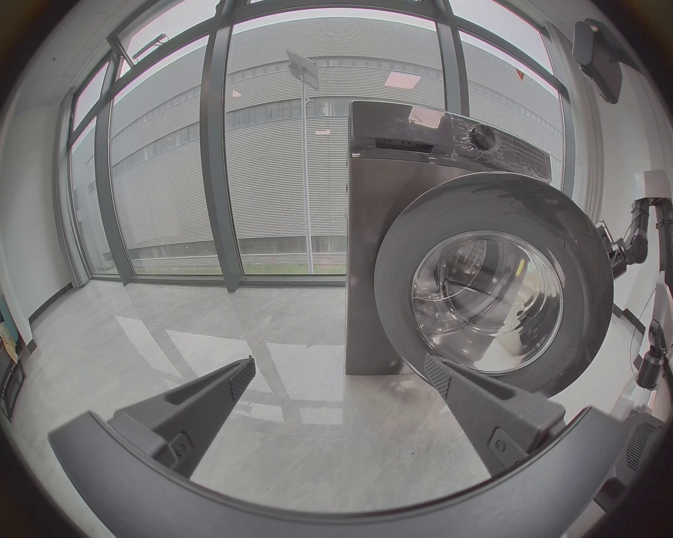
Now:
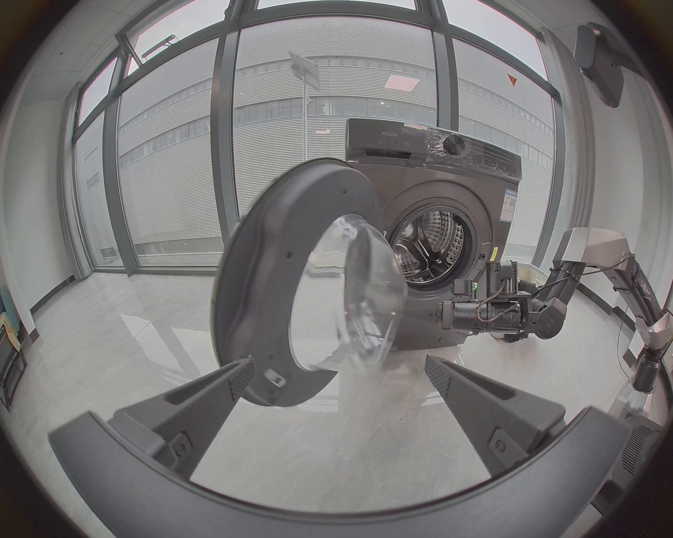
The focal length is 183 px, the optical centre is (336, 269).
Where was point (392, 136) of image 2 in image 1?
[408, 124]
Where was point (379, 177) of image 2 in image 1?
[393, 176]
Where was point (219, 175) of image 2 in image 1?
[210, 178]
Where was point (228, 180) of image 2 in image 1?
[220, 183]
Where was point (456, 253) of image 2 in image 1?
[479, 264]
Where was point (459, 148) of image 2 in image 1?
[490, 142]
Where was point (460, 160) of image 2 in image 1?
[490, 156]
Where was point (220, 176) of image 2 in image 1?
[210, 179]
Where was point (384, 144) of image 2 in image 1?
[399, 134]
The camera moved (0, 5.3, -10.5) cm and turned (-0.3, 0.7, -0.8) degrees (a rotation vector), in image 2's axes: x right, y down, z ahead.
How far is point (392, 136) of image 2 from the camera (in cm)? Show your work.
In image 1: (408, 124)
Lens distortion: too large to triangulate
Depth ≈ 39.2 cm
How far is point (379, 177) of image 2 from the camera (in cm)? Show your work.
In image 1: (393, 176)
Lens distortion: too large to triangulate
Depth ≈ 44.5 cm
